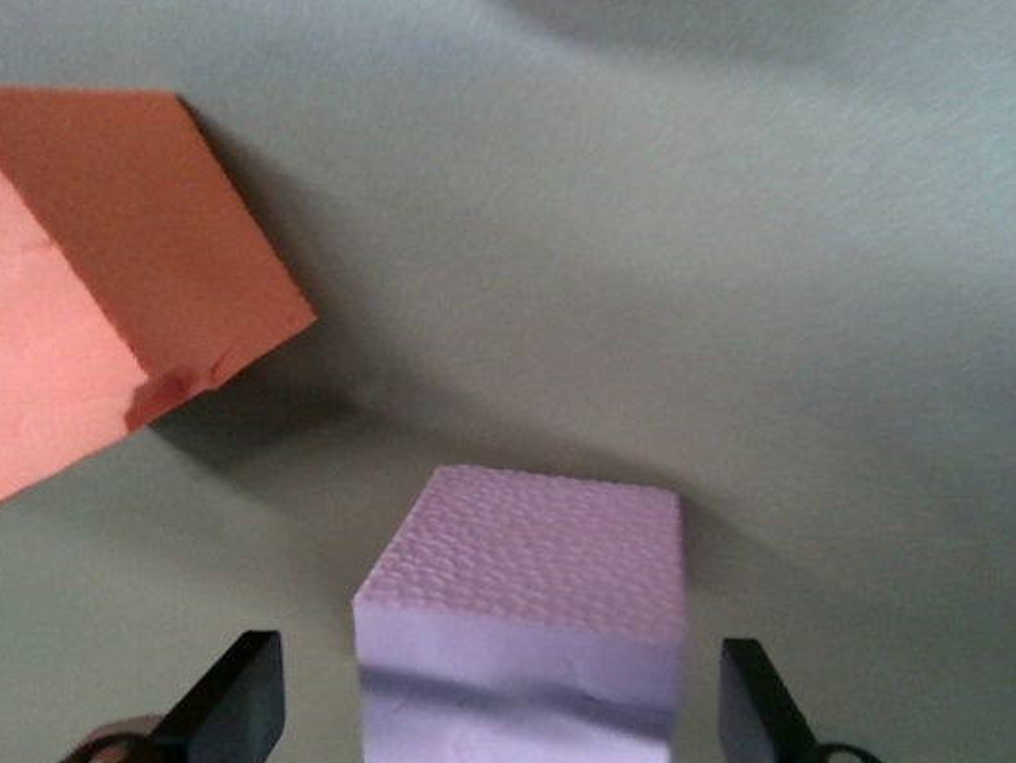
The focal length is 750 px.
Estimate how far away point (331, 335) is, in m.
0.179
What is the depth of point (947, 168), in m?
0.150
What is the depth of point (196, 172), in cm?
15.9
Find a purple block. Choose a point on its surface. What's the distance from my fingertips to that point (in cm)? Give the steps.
Where the fingertips would meet: pixel (502, 676), depth ≈ 16.4 cm
Purple block: pixel (519, 608), depth ≈ 13.2 cm
Forward = object depth − fingertip depth = 13.2 − 16.4 = -3.2 cm
Right of the fingertips ≈ 0.5 cm
Down from the fingertips ≈ -2.4 cm
Total distance = √(forward² + right² + down²) = √((-3.2)² + 0.5² + (-2.4)²) = 4.0 cm
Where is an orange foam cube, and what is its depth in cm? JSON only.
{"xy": [106, 279], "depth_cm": 12.4}
